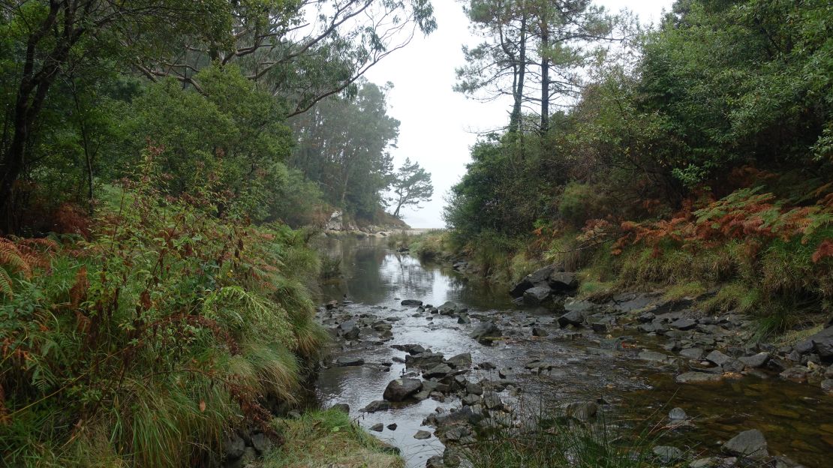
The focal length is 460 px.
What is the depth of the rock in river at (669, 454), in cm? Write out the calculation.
Edge pixels: (652, 452), (683, 452)
Real size ≈ 25.1 cm
Size in pixels = 683 − 652 = 31 px
Distance = focal length × real size ÷ size in pixels = 460 × 25.1 ÷ 31 = 372.5 cm
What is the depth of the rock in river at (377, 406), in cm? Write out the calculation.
Edge pixels: (361, 410), (390, 404)
Real size ≈ 37.0 cm
Size in pixels = √((390 − 361)² + (410 − 404)²) = 30 px
Distance = focal length × real size ÷ size in pixels = 460 × 37.0 ÷ 30 = 567.3 cm
